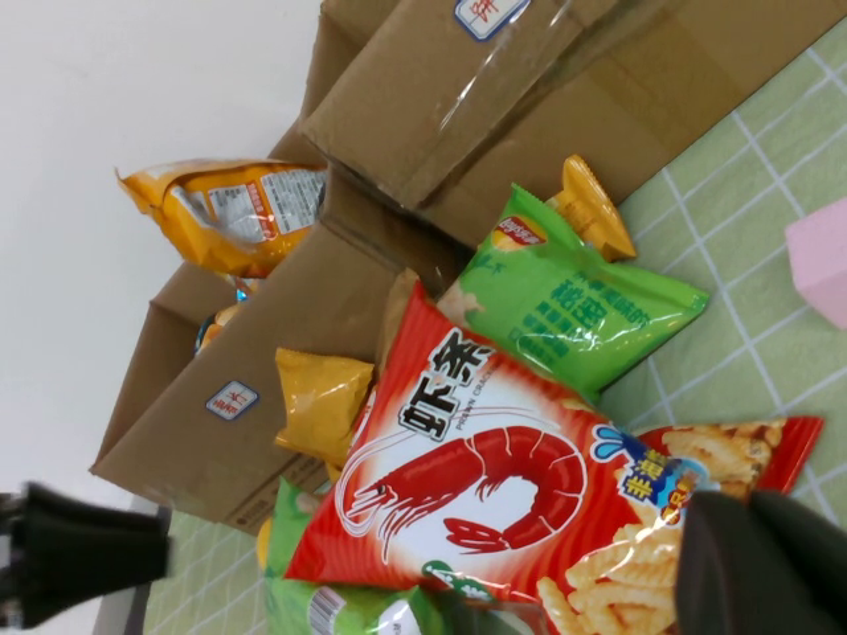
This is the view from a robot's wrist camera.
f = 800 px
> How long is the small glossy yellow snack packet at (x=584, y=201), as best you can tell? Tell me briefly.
close to 63 mm
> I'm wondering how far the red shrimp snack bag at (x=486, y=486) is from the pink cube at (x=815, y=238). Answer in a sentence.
It's about 171 mm.
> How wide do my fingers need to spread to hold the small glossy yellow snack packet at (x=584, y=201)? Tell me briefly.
Probably around 28 mm.
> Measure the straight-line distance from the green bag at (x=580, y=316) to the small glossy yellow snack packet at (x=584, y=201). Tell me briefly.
About 95 mm.
